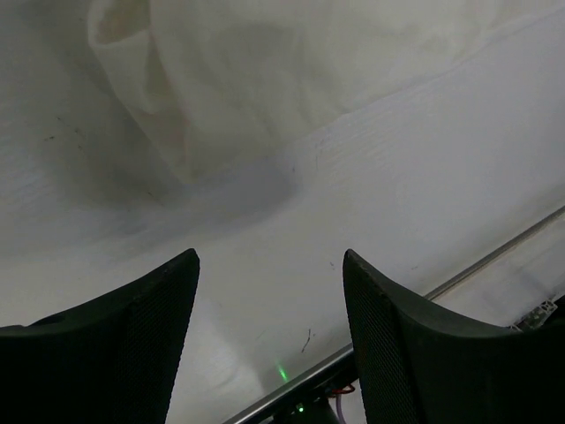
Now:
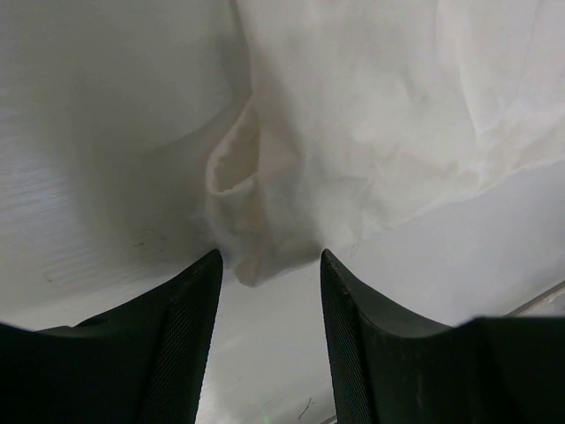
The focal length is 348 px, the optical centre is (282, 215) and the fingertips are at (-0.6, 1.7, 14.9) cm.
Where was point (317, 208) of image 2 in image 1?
[243, 76]
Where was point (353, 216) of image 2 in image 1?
[294, 90]
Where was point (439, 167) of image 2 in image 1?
[393, 29]
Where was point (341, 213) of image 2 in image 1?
[277, 85]
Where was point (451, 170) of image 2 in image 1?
[411, 33]
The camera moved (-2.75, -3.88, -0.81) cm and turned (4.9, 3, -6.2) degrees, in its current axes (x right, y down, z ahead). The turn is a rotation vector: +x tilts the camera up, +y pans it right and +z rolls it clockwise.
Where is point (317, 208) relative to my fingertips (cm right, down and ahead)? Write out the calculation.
In image 1: (243, 76)
Lens distortion: small
With the camera's turn undone = (243, 76) rotated by (-4.9, -3, 6.2) degrees = (239, 104)
Disparity in y = 104 − 208 = -104 px
Pixels from centre = 104 − 215 = -111 px
Depth = (focal length × move down − pixels from centre × move ahead) ÷ disparity = (348 × (-3.88) − (-111) × (-0.81)) ÷ (-104) = (-1350.24 − 89.91) ÷ (-104) = -1440.15 ÷ (-104) = 13.8 cm
Right of the camera = (x − centre x) × depth ÷ focal length = (317 − 282) × 13.8 ÷ 348 = 1.4 cm
Down from the camera = (y − centre y) × depth ÷ focal length = (208 − 215) × 13.8 ÷ 348 = -0.3 cm
From the fingertips = (right, down, depth) − fingertips = (1.4, -0.3, 13.8) − (-0.6, 1.7, 14.9) = (2.0, -2.0, -1.1) cm
Would closing now pinch that exact spot? no
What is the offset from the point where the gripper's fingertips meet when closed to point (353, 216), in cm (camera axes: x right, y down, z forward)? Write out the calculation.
In image 1: (294, 90)
Lens distortion: small
With the camera's turn undone = (294, 90) rotated by (-4.9, -3, 6.2) degrees = (287, 124)
Disparity in y = 124 − 216 = -92 px
Pixels from centre = 124 − 215 = -91 px
Depth = (focal length × move down − pixels from centre × move ahead) ÷ disparity = (348 × (-3.88) − (-91) × (-0.81)) ÷ (-92) = (-1350.24 − 73.71) ÷ (-92) = -1423.95 ÷ (-92) = 15.5 cm
Right of the camera = (x − centre x) × depth ÷ focal length = (353 − 282) × 15.5 ÷ 348 = 3.2 cm
Down from the camera = (y − centre y) × depth ÷ focal length = (216 − 215) × 15.5 ÷ 348 = 0.0 cm
From the fingertips = (right, down, depth) − fingertips = (3.2, 0.0, 15.5) − (-0.6, 1.7, 14.9) = (3.8, -1.7, 0.6) cm
Would closing now pinch that exact spot? no
